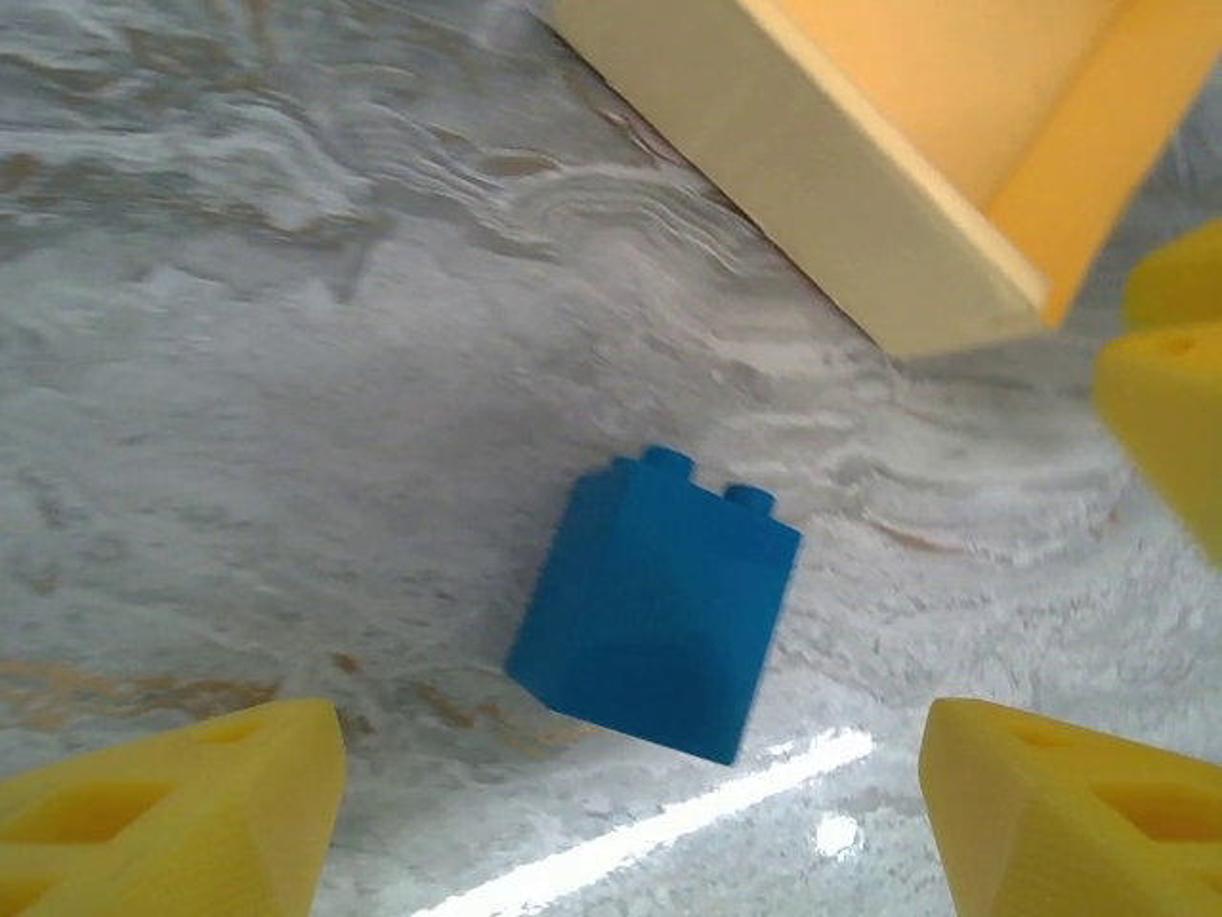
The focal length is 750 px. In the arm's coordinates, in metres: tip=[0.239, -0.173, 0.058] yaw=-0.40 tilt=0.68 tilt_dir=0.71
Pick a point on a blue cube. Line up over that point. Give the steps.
Blue cube: pixel (655, 606)
Spot straight below the gripper: (595, 720)
Error right in the image ~ 0.010 m
Error up in the image ~ 0.016 m
Image right, in the arm's axes = (cos(yaw), sin(yaw)) = (cos(-0.40), sin(-0.40)) = (0.921, -0.389)
Image up, in the arm's axes = (-sin(yaw), cos(yaw)) = (0.389, 0.921)
Move = error right * image right + error up * image up = 0.010 * (0.921, -0.389) + 0.016 * (0.389, 0.921) = (0.015, 0.011) m
Goal = tip + move = (0.239, -0.173) + (0.015, 0.011) = (0.254, -0.162) m
Length of the move = sqrt(0.015**2 + 0.011**2) = 0.019 m
Lined up to begin with (within 0.02 m)? 0.019 < 0.02, so yes
